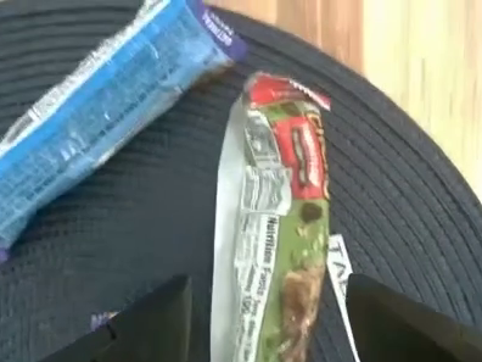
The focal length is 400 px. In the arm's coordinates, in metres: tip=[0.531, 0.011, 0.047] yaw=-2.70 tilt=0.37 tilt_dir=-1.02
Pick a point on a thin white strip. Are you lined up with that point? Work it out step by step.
Thin white strip: pixel (337, 249)
Where the gripper would land: (264, 271)
Offset right in the picture ~ 0.028 m
Offset up in the picture ~ 0.009 m
Picture right, in the arm's axes = (cos(yaw), sin(yaw)) = (cos(-2.70), sin(-2.70)) = (-0.904, -0.427)
Picture up, in the arm's axes = (-sin(yaw), cos(yaw)) = (0.427, -0.904)
Move = offset right * picture right + offset up * picture up = 0.028 * (-0.904, -0.427) + 0.009 * (0.427, -0.904) = (-0.021, -0.020) m
Goal = tip + move = (0.531, 0.011) + (-0.021, -0.020) = (0.510, -0.009) m
Distance to move = sqrt((-0.021)**2 + (-0.020)**2) = 0.029 m
Lined up (within 0.02 m)? 0.029 >= 0.02, so no
